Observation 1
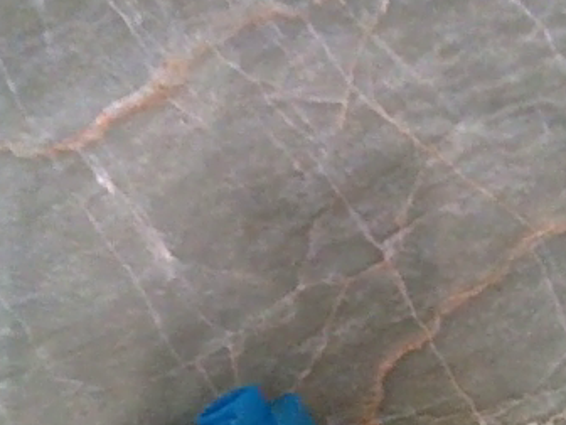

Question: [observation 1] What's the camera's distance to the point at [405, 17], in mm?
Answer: It's 98mm away.

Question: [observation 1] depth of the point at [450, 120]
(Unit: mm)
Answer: It's about 97mm away.

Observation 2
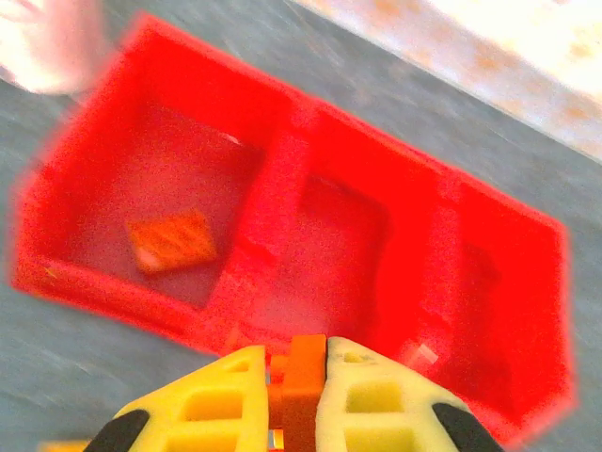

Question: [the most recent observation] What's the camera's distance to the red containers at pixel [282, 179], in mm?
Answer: Its depth is about 231mm.

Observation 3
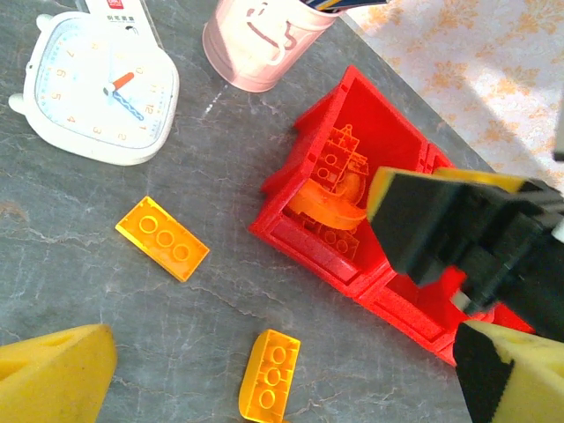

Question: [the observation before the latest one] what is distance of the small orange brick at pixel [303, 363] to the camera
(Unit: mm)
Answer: The camera is 79mm from the small orange brick at pixel [303, 363].

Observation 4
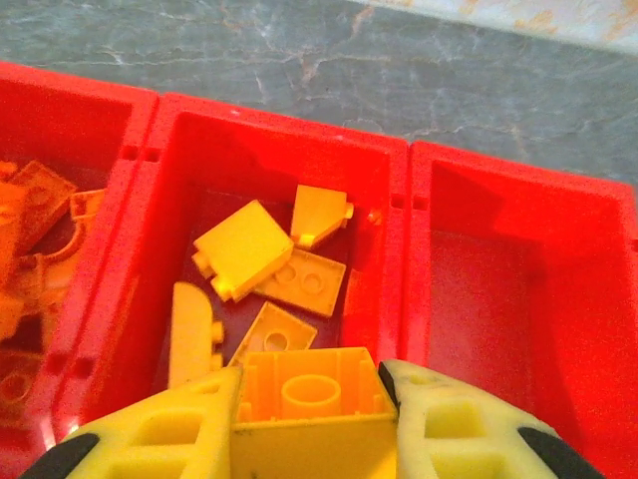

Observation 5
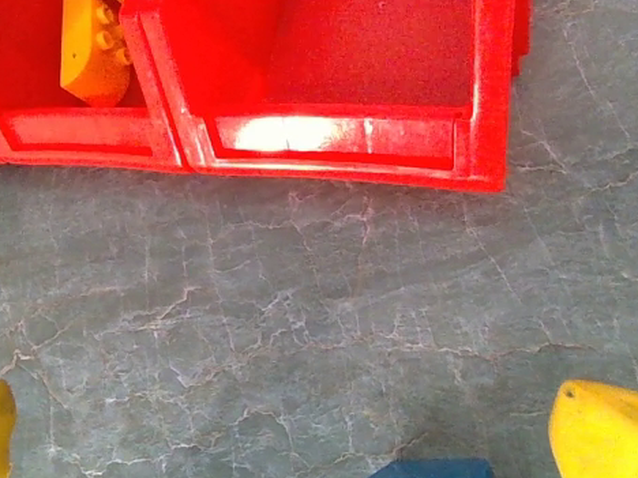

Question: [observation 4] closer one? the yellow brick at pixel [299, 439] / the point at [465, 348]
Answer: The yellow brick at pixel [299, 439].

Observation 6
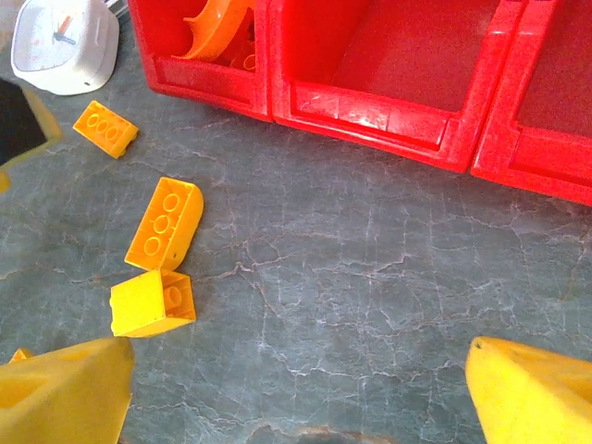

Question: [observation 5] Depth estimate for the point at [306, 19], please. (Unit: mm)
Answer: That's 245mm.

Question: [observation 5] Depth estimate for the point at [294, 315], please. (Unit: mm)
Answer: About 218mm.

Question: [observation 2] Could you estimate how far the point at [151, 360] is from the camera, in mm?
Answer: That's 245mm.

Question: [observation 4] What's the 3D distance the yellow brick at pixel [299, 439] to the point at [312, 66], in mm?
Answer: I get 285mm.

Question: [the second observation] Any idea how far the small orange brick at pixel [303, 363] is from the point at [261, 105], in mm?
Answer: It comes to 224mm.

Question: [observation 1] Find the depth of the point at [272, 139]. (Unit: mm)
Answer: Somewhere near 99mm.

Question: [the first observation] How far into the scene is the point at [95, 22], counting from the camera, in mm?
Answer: About 101mm.

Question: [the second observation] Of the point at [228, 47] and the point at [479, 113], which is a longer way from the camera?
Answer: The point at [479, 113] is farther.

